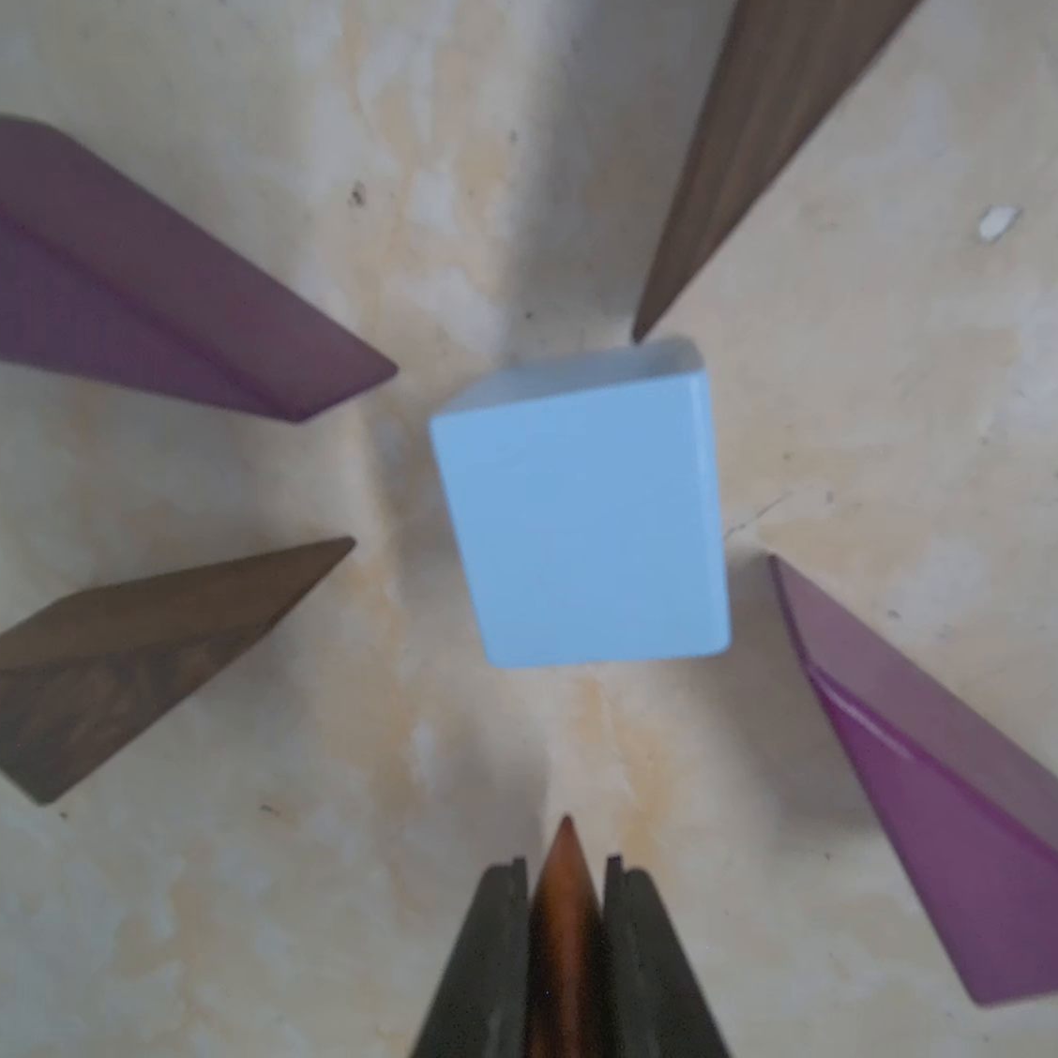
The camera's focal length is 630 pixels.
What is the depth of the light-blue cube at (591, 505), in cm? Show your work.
Physical size ~ 2.8 cm
Opposite edges: (451, 518), (718, 494)
Size in pixels = sqrt((718 - 451)**2 + (518 - 494)**2) = 268 px
Distance = focal length * physical size / size in pixels = 630 * 2.8 / 268 = 6.6 cm
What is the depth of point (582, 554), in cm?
6.9
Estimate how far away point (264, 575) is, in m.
0.097
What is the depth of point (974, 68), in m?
0.071
